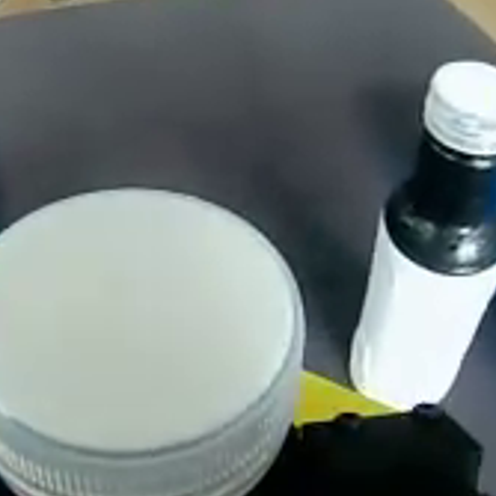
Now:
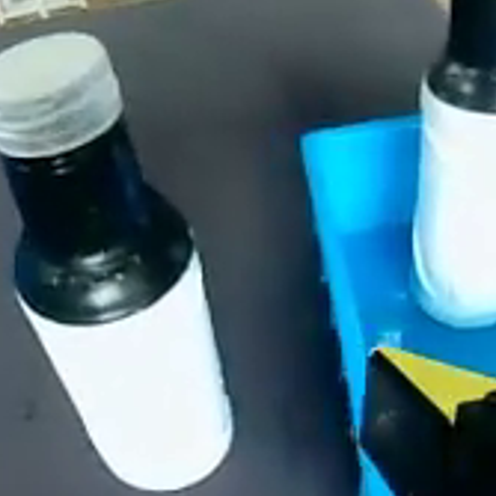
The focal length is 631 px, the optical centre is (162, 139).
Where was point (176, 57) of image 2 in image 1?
[246, 46]
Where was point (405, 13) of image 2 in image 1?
[430, 12]
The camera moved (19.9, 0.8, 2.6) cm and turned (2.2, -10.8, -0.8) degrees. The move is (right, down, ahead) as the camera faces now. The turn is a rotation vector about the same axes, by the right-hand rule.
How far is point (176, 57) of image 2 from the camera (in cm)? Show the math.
Match in image 1: (246, 46)
Lens distortion: small
With the camera's turn undone = (246, 46) rotated by (-2.2, 10.8, 0.8) degrees = (372, 69)
Parallax in x = 372 - 176 = 196 px
Pixels from centre = 372 - 162 = 210 px
Depth = (focal length × move right - pixels from centre × move ahead) / parallax = (631 × 19.9 - 210 × 2.6) / 196 = (12556.9 - 546) / 196 = 12010.9 / 196 = 61.3 cm
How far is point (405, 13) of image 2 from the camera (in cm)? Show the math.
Match in image 1: (430, 12)
Lens distortion: too large to triangulate
Depth by eye ≈ 60.3 cm
